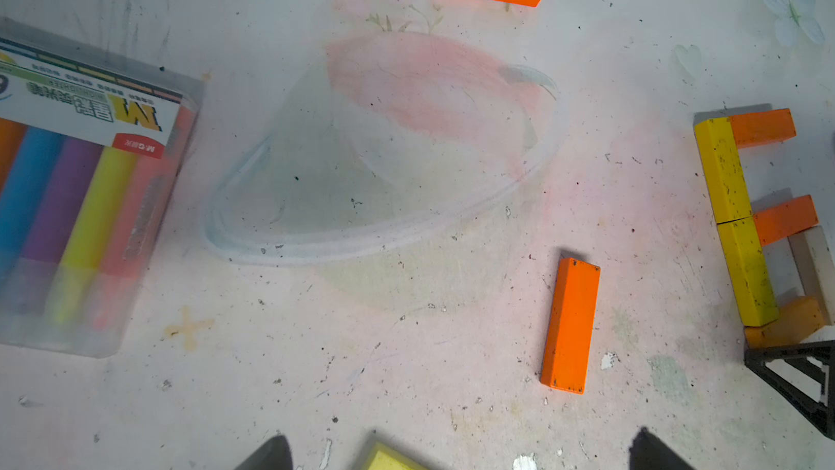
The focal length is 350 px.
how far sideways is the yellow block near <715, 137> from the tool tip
23.0 cm to the right
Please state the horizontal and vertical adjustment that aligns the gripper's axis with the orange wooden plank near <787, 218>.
30.9 cm to the right, 4.3 cm down
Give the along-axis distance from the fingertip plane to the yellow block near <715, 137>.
25.6 cm
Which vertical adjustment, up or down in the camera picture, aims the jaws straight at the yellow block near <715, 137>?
up
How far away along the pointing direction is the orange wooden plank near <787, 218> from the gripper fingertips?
23.8 cm
